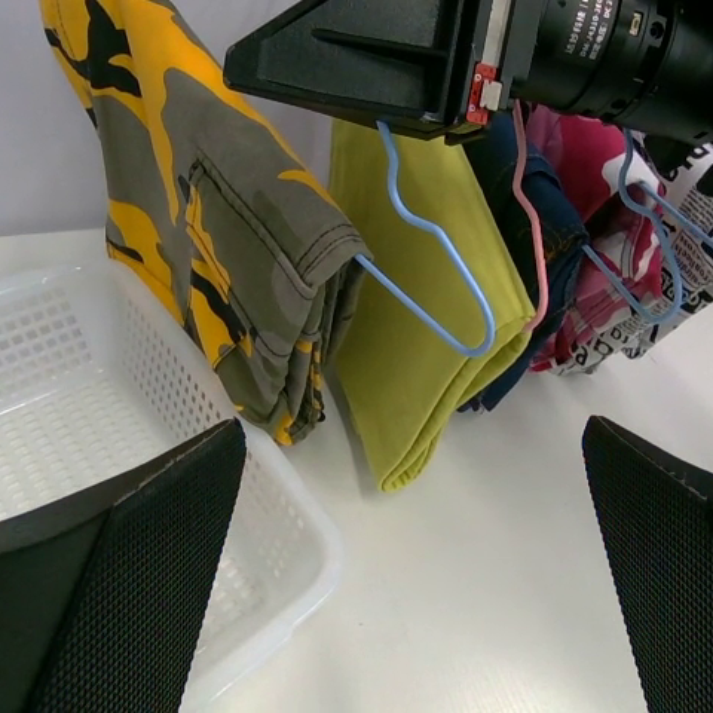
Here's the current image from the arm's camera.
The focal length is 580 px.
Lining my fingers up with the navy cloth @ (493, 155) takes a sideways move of 5.3cm right.
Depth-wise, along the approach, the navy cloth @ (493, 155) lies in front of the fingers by 26.5cm.
